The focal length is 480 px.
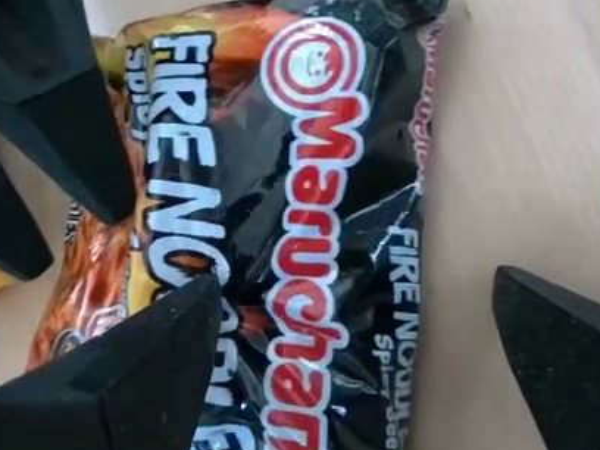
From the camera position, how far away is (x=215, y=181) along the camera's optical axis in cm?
10.4

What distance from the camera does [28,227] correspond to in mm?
151

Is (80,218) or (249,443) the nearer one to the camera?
(249,443)

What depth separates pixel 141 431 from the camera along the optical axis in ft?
0.22

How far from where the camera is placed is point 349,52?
97mm

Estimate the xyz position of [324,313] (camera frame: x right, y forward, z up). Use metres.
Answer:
(0.005, 0.100, -0.018)

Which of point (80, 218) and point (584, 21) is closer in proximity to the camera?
point (584, 21)

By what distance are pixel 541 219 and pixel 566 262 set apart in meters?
0.01

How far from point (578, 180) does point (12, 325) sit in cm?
20.5

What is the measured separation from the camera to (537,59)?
10.9 cm

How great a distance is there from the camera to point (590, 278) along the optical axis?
10.1 cm

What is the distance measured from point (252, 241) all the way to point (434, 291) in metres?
0.05

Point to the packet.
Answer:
(309, 174)

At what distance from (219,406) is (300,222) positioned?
0.144ft

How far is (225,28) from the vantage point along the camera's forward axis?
10.5 centimetres

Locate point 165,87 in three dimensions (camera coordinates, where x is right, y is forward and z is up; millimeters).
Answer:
(-31, 109, 31)

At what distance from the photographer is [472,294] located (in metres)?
0.11
